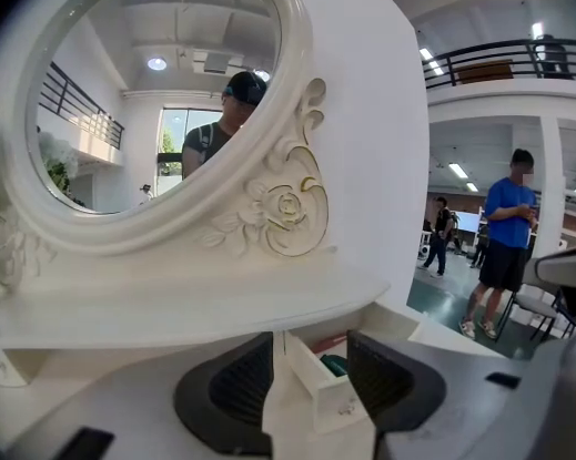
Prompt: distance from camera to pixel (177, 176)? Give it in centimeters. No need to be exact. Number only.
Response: 20

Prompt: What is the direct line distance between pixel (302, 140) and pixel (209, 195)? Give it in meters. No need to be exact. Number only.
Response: 0.16

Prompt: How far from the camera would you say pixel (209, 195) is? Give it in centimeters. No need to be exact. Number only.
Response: 21

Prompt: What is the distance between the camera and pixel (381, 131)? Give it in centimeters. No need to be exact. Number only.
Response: 38

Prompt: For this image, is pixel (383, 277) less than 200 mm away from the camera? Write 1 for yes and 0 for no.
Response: 0

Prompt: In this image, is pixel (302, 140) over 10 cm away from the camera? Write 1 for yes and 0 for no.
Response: 1

